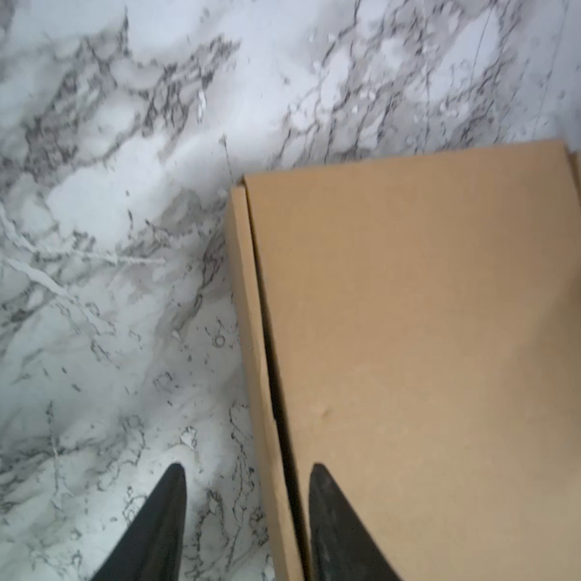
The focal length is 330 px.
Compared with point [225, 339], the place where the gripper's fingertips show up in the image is lower.
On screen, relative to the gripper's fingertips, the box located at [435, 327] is higher.
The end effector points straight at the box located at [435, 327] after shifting 0.072 m to the right and 0.024 m up.
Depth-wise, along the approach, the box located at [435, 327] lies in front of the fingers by 0.042 m.
